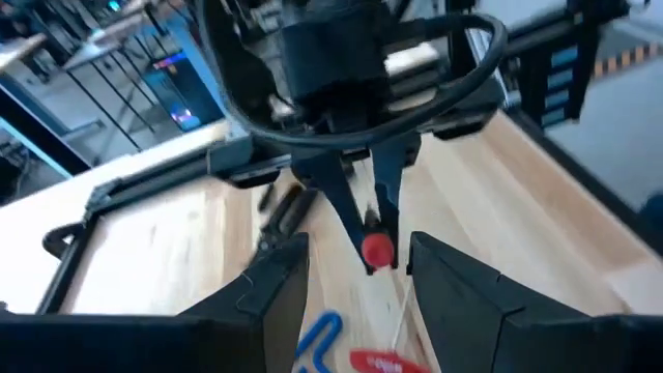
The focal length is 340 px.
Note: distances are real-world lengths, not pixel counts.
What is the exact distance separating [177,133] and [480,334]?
2743 mm

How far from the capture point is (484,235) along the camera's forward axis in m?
0.371

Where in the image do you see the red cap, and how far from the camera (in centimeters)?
(377, 250), 14.5 centimeters

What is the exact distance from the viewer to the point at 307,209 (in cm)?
47.8

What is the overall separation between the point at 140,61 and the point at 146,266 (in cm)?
215.8

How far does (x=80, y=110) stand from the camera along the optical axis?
336.7 cm

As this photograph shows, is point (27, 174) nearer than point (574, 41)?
No

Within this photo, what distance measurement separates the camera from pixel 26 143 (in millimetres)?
2066

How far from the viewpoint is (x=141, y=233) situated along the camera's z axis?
0.560m

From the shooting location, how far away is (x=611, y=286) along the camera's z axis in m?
0.299

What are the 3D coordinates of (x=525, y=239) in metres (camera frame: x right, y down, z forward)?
(0.203, 0.053, 0.352)

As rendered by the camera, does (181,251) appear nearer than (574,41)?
Yes

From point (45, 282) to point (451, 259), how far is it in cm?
71.1

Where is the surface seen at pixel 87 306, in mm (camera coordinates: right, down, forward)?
(-359, 171, 484)

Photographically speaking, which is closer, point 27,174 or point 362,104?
point 362,104

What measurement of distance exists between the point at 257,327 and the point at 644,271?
1.261ft

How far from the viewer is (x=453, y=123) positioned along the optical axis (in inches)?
8.53

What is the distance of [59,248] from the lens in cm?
58.0
